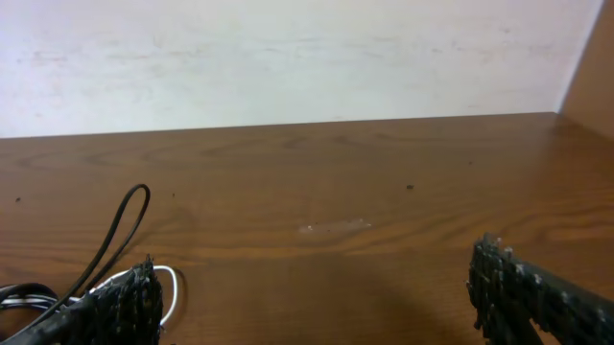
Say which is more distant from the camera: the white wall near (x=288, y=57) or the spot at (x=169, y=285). Looks like the white wall near (x=288, y=57).
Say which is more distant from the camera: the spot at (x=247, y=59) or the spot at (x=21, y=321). Looks like the spot at (x=247, y=59).
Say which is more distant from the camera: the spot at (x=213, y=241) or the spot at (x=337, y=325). Looks like the spot at (x=213, y=241).
